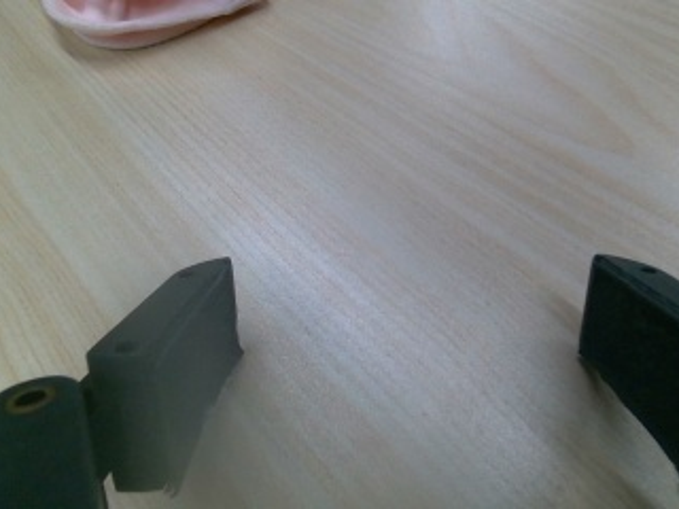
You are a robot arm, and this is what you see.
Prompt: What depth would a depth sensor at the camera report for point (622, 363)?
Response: The camera is 76mm from point (622, 363).

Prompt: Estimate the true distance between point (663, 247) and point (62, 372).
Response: The distance is about 147mm.

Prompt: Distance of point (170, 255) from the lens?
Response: Somewhere near 120mm.

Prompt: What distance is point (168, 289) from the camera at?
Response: Around 77mm.

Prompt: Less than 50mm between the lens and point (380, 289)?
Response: Nope

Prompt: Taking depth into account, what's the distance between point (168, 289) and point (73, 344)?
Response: ~51mm

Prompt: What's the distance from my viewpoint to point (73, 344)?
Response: Around 112mm.

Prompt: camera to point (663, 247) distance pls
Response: Roughly 111mm.

